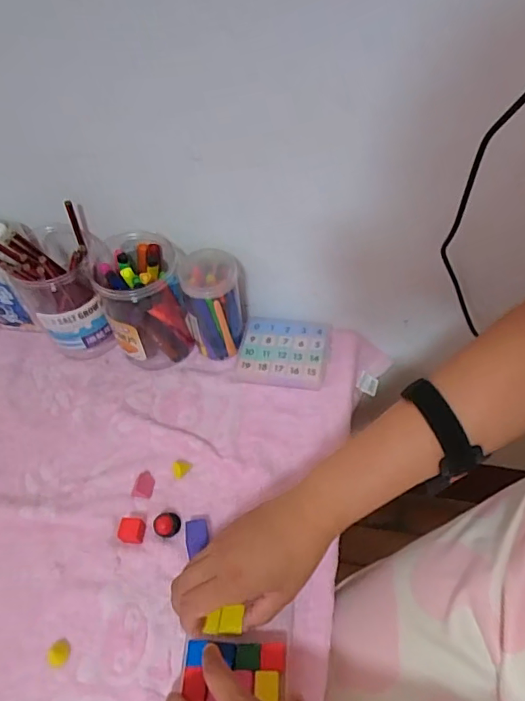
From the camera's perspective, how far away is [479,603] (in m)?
0.42

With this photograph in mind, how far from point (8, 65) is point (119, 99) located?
0.10m

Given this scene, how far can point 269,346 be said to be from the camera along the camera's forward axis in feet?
2.13

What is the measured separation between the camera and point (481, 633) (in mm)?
415

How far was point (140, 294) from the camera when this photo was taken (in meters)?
0.56

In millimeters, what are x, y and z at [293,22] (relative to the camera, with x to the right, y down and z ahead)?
(22, -225, 351)

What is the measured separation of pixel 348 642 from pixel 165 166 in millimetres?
518

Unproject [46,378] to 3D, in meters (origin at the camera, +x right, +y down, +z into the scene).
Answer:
(-0.282, 0.037, 0.680)

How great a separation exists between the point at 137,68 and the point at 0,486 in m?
0.46

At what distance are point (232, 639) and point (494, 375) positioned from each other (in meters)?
0.32

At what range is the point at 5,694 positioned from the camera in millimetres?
465

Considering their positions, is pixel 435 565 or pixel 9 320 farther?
pixel 9 320

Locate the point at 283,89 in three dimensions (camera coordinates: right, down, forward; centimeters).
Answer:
(1.8, -21.6, 42.4)

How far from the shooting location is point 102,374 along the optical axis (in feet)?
2.21

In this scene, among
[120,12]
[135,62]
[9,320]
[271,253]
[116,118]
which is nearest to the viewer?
[120,12]

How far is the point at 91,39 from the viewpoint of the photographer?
1.406ft

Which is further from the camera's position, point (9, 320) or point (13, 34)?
point (9, 320)

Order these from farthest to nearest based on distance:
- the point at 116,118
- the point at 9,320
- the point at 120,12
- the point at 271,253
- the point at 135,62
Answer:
the point at 9,320 > the point at 271,253 > the point at 116,118 > the point at 135,62 > the point at 120,12

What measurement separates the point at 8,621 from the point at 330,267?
501mm

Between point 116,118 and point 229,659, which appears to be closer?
point 229,659

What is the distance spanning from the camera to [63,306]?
2.078ft

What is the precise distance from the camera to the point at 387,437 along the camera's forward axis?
411mm

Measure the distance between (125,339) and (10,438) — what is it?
7.17 inches
